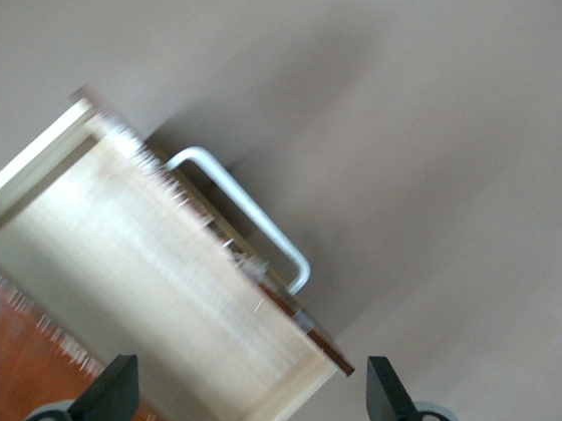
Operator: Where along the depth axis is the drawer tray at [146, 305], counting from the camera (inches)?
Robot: 14.8 in
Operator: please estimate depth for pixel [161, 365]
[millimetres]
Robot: 379 mm
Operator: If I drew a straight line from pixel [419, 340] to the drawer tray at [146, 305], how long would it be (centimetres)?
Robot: 38.5 cm
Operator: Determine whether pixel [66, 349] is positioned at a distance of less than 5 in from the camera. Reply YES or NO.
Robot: NO
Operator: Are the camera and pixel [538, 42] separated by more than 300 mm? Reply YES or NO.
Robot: YES
